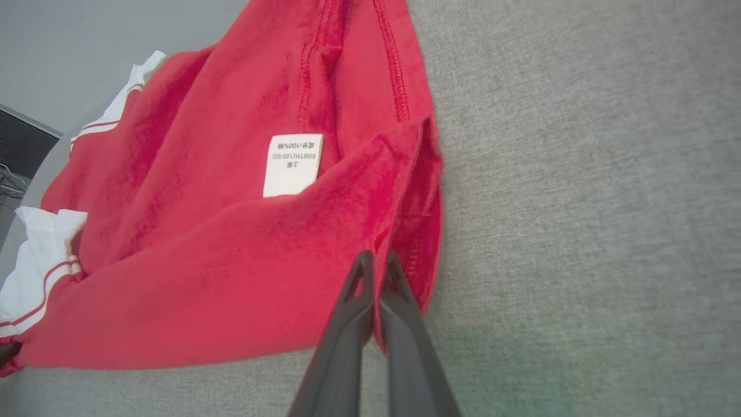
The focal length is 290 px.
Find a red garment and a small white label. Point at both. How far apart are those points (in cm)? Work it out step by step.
Red garment: pixel (191, 271), depth ~ 14.2 cm
Small white label: pixel (293, 165), depth ~ 12.8 cm
Difference across the image ~ 7.4 cm
Depth difference = 14.2 - 12.8 = 1.4 cm
Distance = sqrt(difference across the image**2 + depth difference**2) = sqrt(7.4**2 + 1.4**2) = 7.5 cm
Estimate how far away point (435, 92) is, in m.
0.131
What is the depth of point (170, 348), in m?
0.149
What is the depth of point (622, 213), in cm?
9.1
